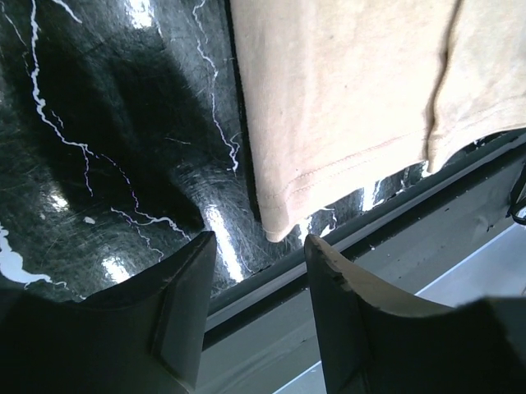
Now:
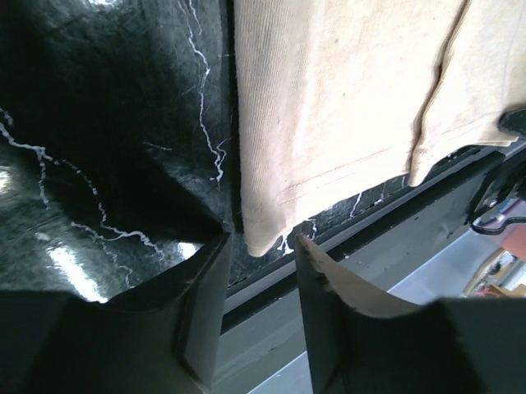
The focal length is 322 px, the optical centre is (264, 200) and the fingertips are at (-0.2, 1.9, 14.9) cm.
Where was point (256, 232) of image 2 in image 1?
[271, 218]
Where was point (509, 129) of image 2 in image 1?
out of view
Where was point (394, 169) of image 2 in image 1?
[411, 157]
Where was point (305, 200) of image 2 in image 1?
[318, 188]
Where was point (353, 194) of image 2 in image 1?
[369, 183]
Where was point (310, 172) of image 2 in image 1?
[320, 161]
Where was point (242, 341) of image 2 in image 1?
[272, 330]
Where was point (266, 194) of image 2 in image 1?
[277, 182]
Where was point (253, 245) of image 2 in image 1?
[270, 231]
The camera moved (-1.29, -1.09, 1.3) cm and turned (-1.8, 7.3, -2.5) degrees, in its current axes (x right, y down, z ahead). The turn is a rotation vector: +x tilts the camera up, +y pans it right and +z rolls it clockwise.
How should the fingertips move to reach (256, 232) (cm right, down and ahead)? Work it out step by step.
Same point in image 1: (271, 218)
Lens distortion: small
Without the rotation = (271, 218) rotated by (1.8, -7.3, 2.5) degrees = (229, 207)
Shift in x = 229 - 256 = -27 px
Pixels from centre = 229 - 264 = -35 px
Depth = (focal length * move right - pixels from centre * move ahead) / shift = (322 * (-1.29) - (-35) * 1.3) / (-27) = (-415.38 - (-45.5)) / (-27) = -369.88 / (-27) = 13.7 cm
Right of the camera = (x - centre x) * depth / focal length = (256 - 264) * 13.7 / 322 = -0.3 cm
Down from the camera = (y - centre y) * depth / focal length = (232 - 200) * 13.7 / 322 = 1.4 cm
Offset = (right, down, depth) - fingertips = (-0.3, 1.4, 13.7) - (-0.2, 1.9, 14.9) = (-0.1, -0.5, -1.2) cm
Between the fingers? maybe
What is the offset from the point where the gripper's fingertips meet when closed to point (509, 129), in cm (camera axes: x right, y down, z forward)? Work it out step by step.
Same point in image 1: out of view, so can't triangulate
Depth ~ 22.4 cm
Right of the camera ~ 17.4 cm
Down from the camera ~ -5.0 cm
Offset = (right, down, depth) - fingertips = (17.4, -5.0, 22.4) - (-0.2, 1.9, 14.9) = (17.6, -6.9, 7.5) cm
Between the fingers? no
